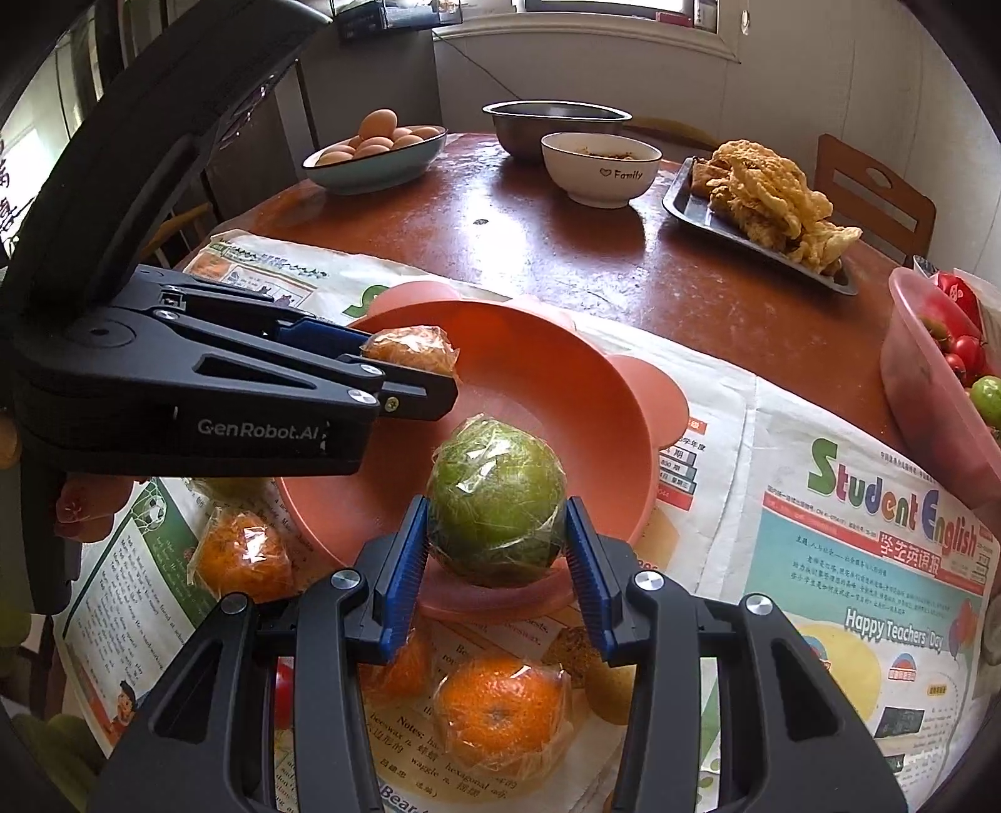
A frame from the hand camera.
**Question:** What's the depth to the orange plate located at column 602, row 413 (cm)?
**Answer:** Looks like 15.3 cm.

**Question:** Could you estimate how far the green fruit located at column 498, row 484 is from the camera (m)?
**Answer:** Looks like 0.102 m.

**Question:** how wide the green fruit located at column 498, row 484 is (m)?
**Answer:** That'd be about 0.038 m.

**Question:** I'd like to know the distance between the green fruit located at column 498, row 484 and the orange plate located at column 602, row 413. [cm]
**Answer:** My estimate is 6.9 cm.

